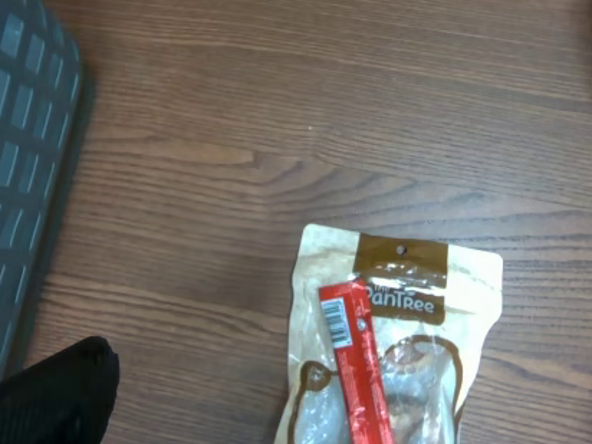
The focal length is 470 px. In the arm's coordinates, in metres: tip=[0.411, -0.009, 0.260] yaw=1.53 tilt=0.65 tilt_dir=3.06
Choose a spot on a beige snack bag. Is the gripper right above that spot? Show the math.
Beige snack bag: at (433, 279)
Where the gripper would land: (343, 314)
Gap right in the image ≈ 0.066 m
Gap up in the image ≈ 0.025 m
Image right, in the arm's axes = (cos(yaw), sin(yaw)) = (cos(1.53), sin(1.53)) = (0.041, 0.999)
Image up, in the arm's axes = (-sin(yaw), cos(yaw)) = (-0.999, 0.041)
Move = gap right × image right + gap up × image up = 0.066 × (0.041, 0.999) + 0.025 × (-0.999, 0.041) = (-0.022, 0.067) m
New position = tip + move = (0.411, -0.009) + (-0.022, 0.067) = (0.389, 0.058) m
Length of the move = √((-0.022)² + 0.067²) = 0.071 m
Lined up (within 0.02 m)? 0.071 ≥ 0.02, so no
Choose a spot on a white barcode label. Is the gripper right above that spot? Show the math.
White barcode label: at (334, 306)
Where the gripper would land: (343, 314)
Gap right in the image ≈ -0.007 m
Gap up in the image ≈ 0.005 m
Image right, in the arm's axes = (cos(yaw), sin(yaw)) = (cos(1.53), sin(1.53)) = (0.041, 0.999)
Image up, in the arm's axes = (-sin(yaw), cos(yaw)) = (-0.999, 0.041)
Move = gap right × image right + gap up × image up = -0.007 × (0.041, 0.999) + 0.005 × (-0.999, 0.041) = (-0.005, -0.007) m
New position = tip + move = (0.411, -0.009) + (-0.005, -0.007) = (0.406, -0.016) m
Length of the move = √((-0.005)² + (-0.007)²) = 0.009 m
Lined up (within 0.02 m)? 0.009 < 0.02, so yes
